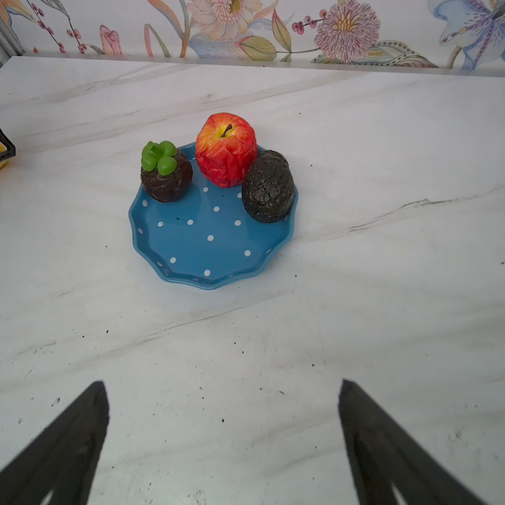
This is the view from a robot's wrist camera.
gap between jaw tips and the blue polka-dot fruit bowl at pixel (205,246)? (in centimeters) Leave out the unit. 23.2
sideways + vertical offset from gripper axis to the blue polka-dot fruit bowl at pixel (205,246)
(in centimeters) left by 2.2 and down by 6.0
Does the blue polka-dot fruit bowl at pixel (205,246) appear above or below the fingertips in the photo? above
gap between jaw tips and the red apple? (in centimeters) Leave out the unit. 25.5
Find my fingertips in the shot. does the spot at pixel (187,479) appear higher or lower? lower
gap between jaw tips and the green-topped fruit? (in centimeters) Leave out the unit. 25.7
